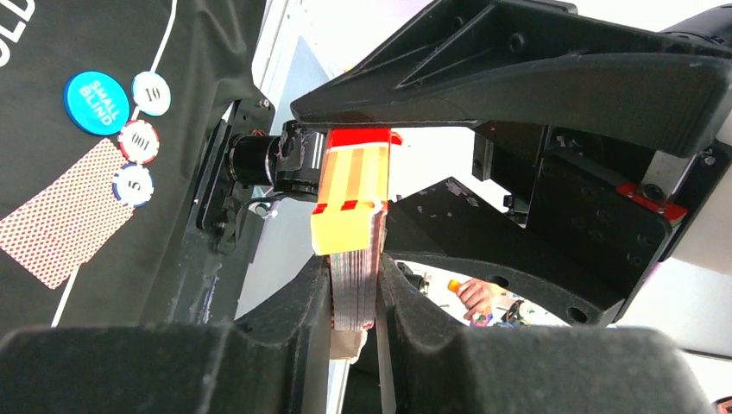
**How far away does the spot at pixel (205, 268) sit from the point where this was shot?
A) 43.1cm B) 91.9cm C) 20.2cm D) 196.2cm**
A

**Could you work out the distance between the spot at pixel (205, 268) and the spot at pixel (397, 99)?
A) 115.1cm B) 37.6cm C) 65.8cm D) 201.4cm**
B

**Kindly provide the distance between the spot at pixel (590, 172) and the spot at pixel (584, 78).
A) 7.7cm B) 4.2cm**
B

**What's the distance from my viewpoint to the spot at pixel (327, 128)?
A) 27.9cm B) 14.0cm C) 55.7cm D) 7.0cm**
B

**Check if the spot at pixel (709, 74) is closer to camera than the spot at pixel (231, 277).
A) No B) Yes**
B

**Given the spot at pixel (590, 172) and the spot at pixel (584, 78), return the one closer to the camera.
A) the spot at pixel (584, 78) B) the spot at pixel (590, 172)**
A

